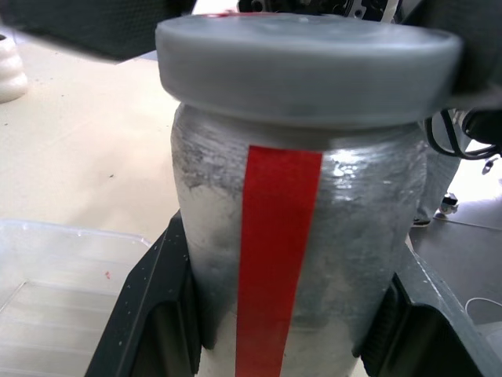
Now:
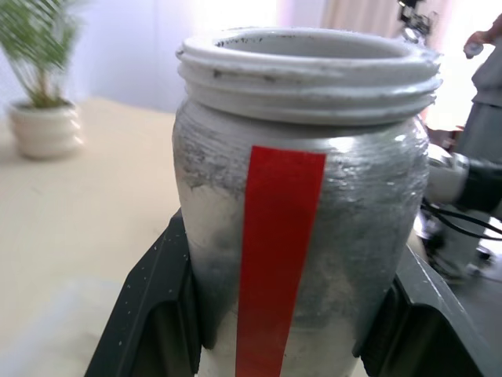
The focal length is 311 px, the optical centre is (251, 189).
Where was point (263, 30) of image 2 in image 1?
out of view
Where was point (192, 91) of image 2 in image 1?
moved
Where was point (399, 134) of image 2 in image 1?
moved
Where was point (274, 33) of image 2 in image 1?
out of view
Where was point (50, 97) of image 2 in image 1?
out of view
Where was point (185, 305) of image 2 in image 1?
on the gripper
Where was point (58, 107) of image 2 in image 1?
out of view
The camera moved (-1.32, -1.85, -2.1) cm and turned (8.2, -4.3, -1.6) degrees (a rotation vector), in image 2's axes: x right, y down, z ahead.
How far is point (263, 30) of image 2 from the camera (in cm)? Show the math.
In image 1: out of view, so can't triangulate
Depth by eye ≈ 7.0 cm
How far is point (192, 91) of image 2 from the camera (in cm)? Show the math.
In image 1: it moved, so can't triangulate
Depth by eye ≈ 5.8 cm
